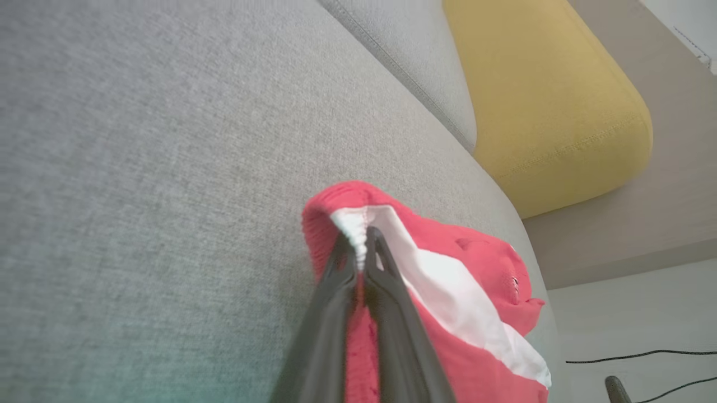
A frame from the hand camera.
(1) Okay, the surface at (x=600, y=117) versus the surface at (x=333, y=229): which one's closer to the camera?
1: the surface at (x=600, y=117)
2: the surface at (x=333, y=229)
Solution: 2
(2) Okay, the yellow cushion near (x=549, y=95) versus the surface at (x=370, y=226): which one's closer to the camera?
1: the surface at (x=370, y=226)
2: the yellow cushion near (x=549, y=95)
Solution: 1
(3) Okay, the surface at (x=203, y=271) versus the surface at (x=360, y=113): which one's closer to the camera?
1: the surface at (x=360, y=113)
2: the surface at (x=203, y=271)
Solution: 2
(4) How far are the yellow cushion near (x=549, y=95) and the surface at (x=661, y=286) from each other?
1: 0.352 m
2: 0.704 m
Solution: 2
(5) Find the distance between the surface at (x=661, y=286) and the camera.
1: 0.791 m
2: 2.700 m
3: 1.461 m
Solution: 1
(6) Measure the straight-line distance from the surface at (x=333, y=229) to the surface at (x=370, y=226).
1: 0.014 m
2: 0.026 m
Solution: 1
